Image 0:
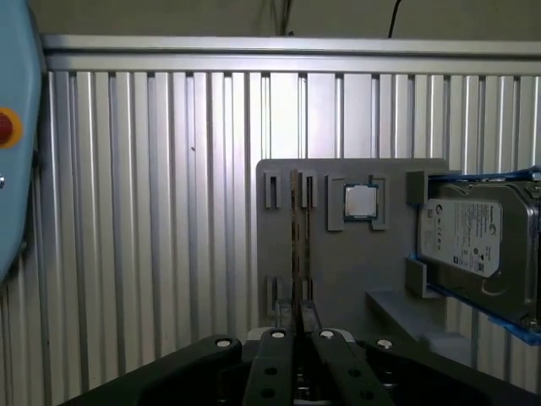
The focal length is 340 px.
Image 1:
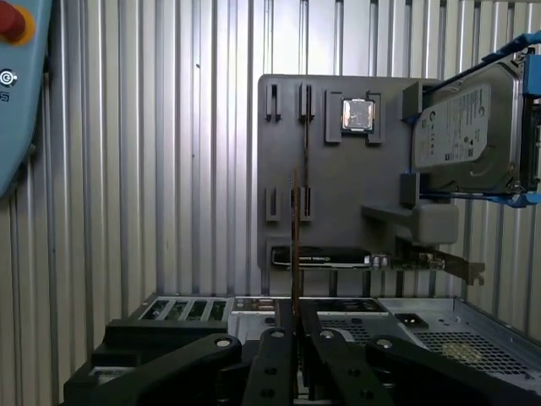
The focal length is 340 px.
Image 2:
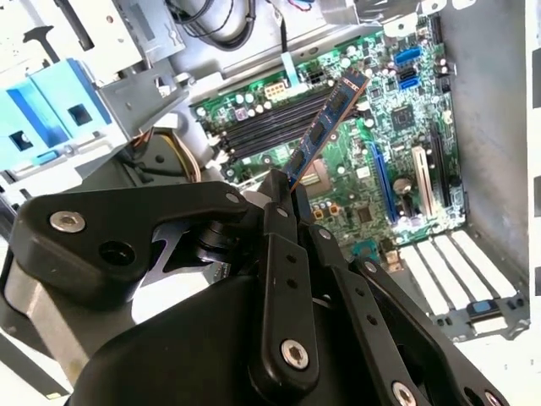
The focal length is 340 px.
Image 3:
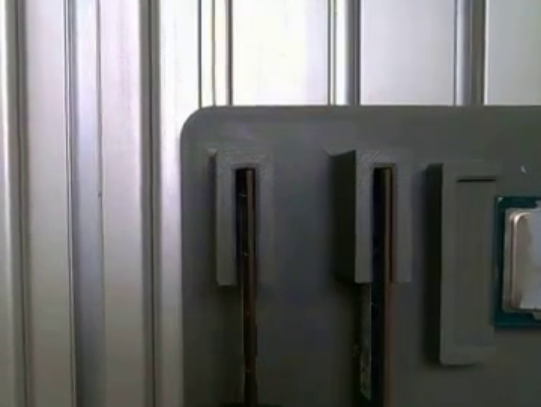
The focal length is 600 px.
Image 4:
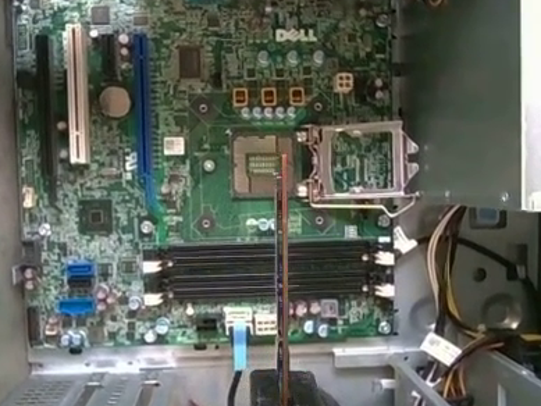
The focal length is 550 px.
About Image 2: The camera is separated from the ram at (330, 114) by 14.8 centimetres.
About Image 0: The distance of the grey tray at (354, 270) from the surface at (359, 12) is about 28.0 centimetres.
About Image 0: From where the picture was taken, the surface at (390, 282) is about 35.7 centimetres away.
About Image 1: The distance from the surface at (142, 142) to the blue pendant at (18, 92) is 12.0 centimetres.
